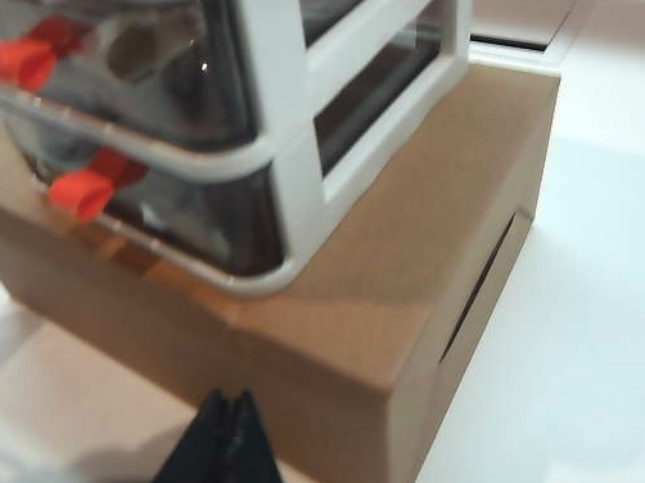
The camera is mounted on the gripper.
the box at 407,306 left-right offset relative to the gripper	44 mm right
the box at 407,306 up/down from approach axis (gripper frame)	41 mm down
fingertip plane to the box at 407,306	70 mm
